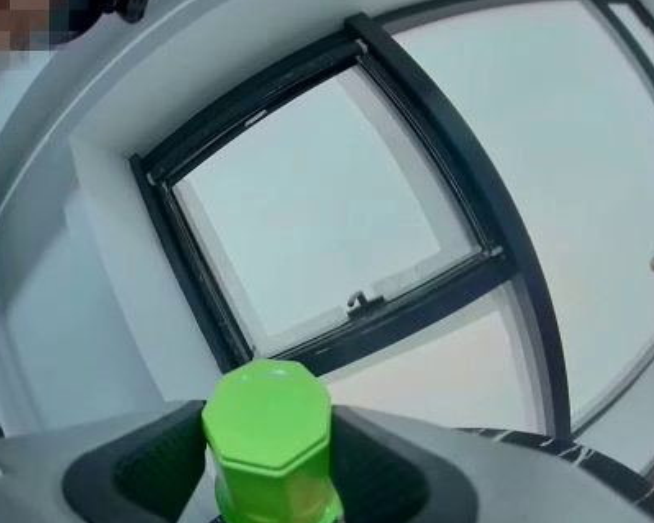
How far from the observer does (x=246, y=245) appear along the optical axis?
0.775 meters

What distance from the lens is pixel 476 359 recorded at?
0.723 metres

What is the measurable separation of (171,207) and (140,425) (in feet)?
2.703

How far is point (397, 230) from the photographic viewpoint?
2.512ft

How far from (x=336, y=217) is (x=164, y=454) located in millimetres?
749

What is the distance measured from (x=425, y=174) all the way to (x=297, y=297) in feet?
1.825

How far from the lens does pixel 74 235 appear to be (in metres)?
0.412

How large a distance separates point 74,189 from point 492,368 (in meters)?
1.325

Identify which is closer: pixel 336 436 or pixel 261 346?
pixel 336 436

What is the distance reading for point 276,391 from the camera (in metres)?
0.085

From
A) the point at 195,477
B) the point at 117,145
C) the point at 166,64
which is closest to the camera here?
the point at 195,477

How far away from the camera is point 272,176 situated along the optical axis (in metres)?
0.773

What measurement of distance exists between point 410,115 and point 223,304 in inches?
31.91

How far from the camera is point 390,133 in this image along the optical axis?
2.515 ft

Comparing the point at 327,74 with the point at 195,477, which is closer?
the point at 195,477

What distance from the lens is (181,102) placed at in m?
0.634

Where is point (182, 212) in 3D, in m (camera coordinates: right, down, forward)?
(-0.484, -0.178, 0.744)

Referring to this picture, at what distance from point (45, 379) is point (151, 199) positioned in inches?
28.91

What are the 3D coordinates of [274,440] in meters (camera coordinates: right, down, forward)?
(-0.015, 0.060, 0.070)

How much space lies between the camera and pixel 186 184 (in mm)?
773

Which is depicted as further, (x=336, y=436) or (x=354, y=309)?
(x=354, y=309)

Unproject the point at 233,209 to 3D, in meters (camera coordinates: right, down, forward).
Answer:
(-0.305, -0.180, 0.776)

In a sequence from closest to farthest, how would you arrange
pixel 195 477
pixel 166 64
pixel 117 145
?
1. pixel 195 477
2. pixel 166 64
3. pixel 117 145
